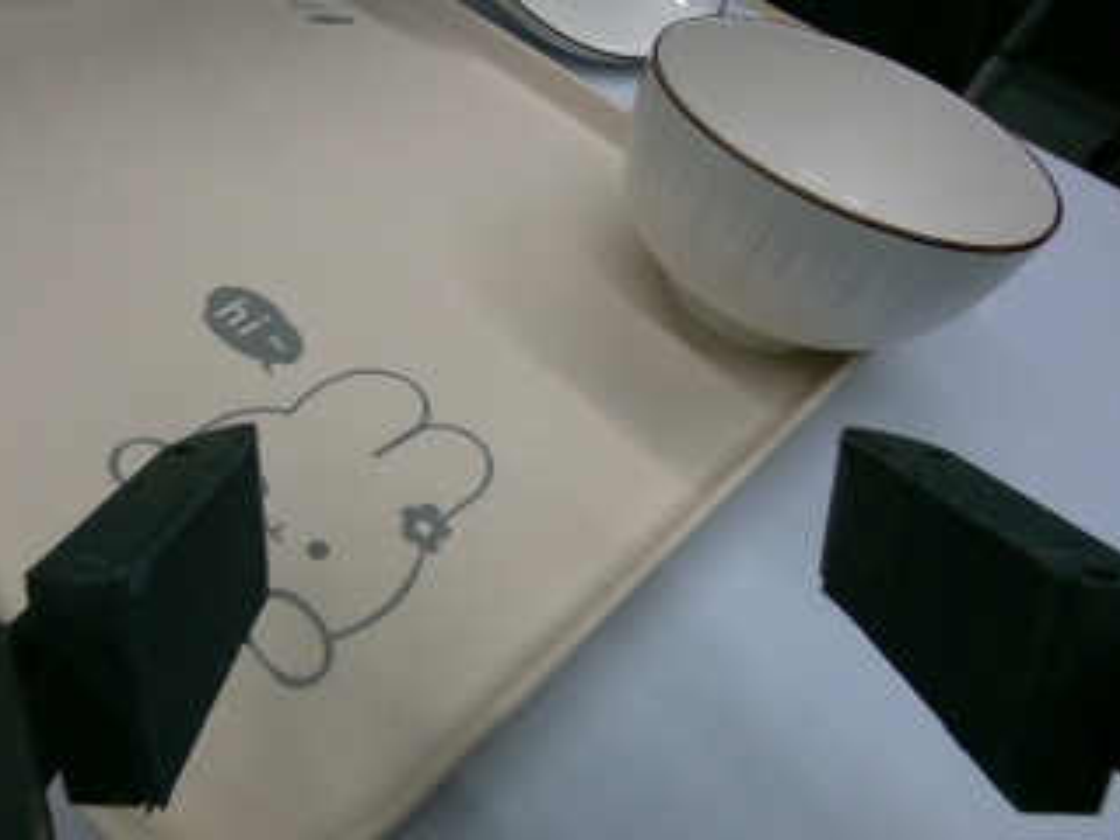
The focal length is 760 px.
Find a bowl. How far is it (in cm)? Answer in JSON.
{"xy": [764, 211], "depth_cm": 18.0}
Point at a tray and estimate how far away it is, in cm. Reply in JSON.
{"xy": [131, 222], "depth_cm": 21.6}
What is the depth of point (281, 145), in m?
0.26
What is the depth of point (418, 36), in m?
0.33
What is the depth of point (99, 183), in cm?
22.4
